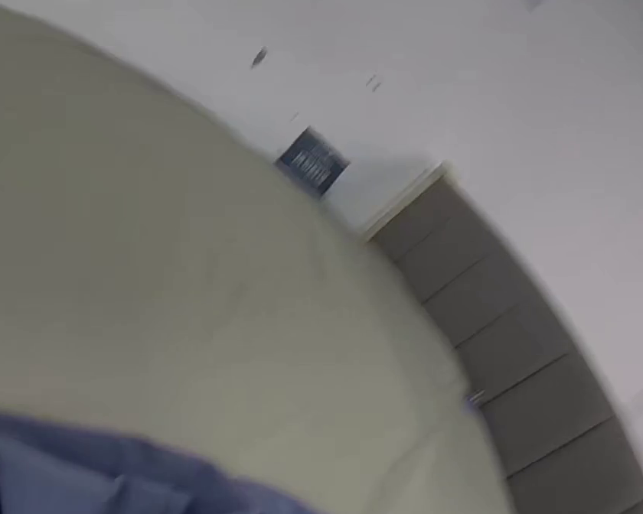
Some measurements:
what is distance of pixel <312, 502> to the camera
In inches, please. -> Estimated at 11.3 inches.
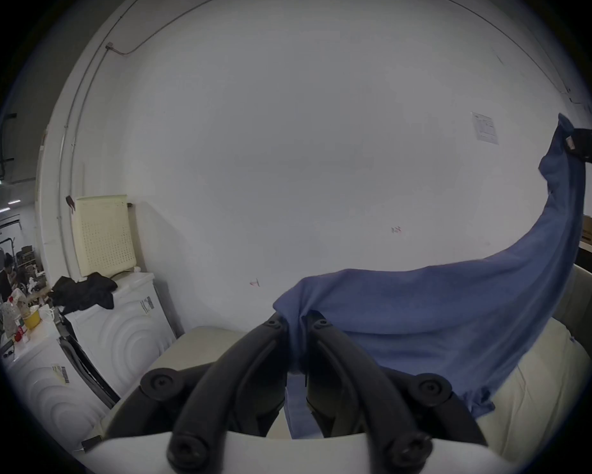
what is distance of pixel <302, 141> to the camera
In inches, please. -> Estimated at 26.5 inches.
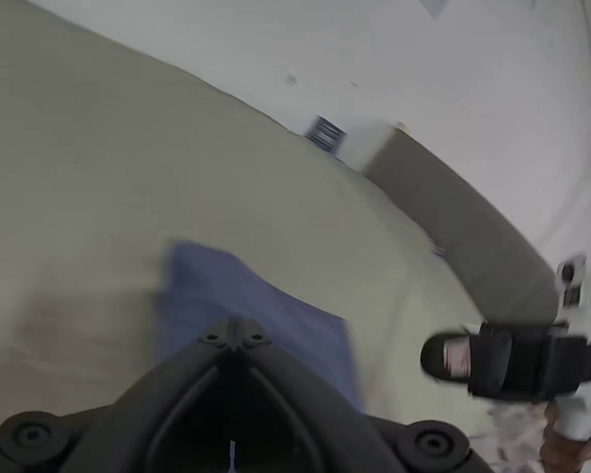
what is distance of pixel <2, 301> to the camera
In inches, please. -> Estimated at 4.9 inches.
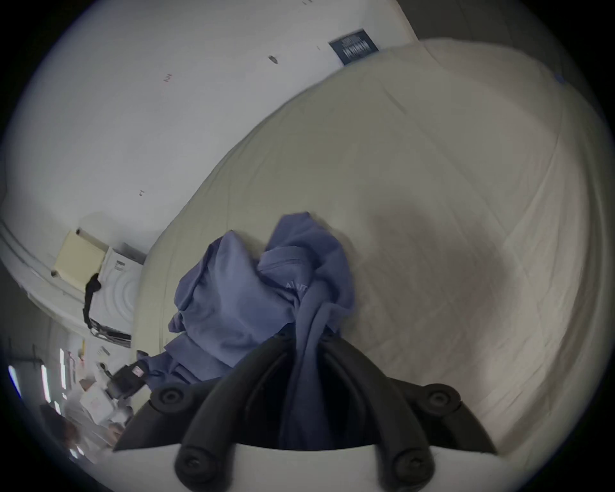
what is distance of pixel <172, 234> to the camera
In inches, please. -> Estimated at 26.3 inches.
